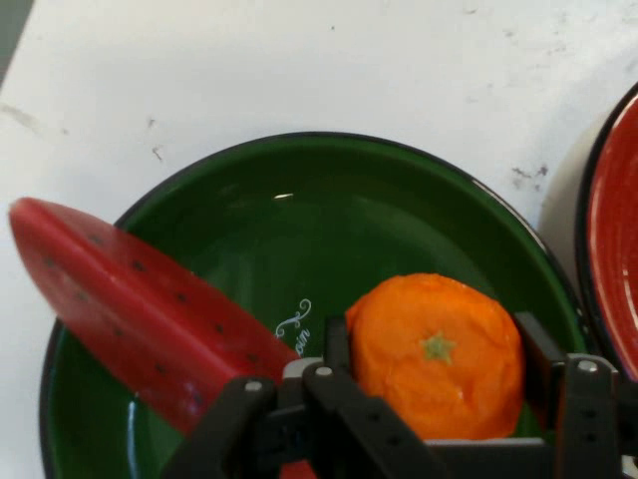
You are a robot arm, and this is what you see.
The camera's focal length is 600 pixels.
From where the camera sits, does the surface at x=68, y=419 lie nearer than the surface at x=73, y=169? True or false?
true
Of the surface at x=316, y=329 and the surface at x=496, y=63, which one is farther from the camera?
the surface at x=496, y=63
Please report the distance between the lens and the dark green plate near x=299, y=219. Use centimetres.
29.2 centimeters
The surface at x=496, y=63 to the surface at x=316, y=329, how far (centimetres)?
16.9 centimeters
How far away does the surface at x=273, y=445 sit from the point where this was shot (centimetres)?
12.9 centimeters
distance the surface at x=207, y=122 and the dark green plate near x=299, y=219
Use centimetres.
7.7 centimeters
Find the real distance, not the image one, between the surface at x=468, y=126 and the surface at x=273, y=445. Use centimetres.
22.1 centimeters
